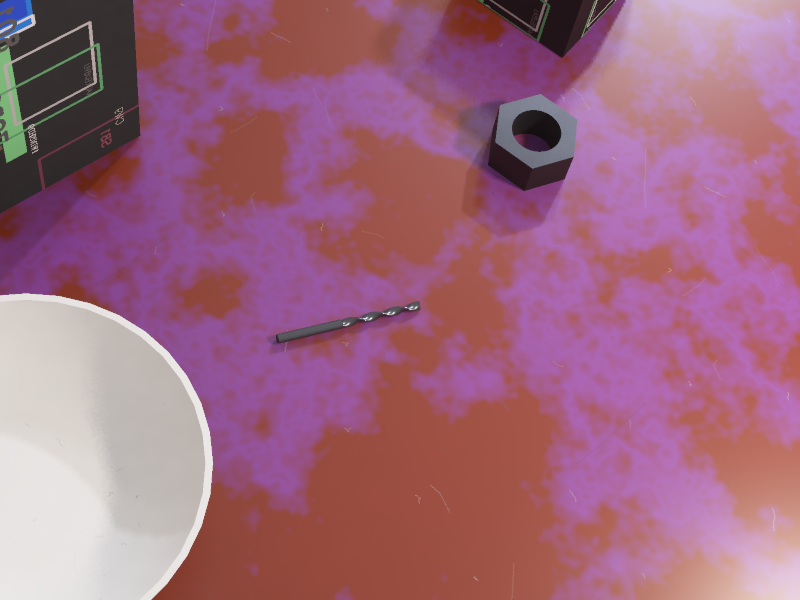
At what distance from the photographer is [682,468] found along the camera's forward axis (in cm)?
66.4

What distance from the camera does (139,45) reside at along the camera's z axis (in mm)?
736

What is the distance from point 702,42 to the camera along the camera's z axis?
2.563 ft

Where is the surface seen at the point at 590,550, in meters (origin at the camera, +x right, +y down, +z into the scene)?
(0.082, 0.108, 0.640)

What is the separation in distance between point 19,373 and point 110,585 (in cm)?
10.4

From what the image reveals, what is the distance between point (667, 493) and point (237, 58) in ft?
0.979

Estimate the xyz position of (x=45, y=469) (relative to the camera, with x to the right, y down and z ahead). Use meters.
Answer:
(-0.149, 0.071, 0.623)

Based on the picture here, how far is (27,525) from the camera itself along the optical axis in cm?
61.1

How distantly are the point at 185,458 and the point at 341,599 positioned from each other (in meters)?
0.087

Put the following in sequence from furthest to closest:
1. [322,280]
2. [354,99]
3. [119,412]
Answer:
[354,99] → [322,280] → [119,412]

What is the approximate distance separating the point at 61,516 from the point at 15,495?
0.021 metres

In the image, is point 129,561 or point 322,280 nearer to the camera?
point 129,561

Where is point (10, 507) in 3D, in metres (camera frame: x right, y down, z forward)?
(-0.161, 0.086, 0.613)

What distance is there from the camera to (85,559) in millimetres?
607

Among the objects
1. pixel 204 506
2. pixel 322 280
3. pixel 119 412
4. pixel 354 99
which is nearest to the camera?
pixel 204 506

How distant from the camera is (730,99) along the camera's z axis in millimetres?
766

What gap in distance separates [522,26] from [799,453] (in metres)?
0.259

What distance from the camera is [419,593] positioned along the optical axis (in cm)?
62.2

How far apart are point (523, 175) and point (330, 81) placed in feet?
0.358

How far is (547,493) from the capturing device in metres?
0.650

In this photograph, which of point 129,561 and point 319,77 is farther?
point 319,77

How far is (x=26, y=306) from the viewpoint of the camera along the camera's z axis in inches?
24.66
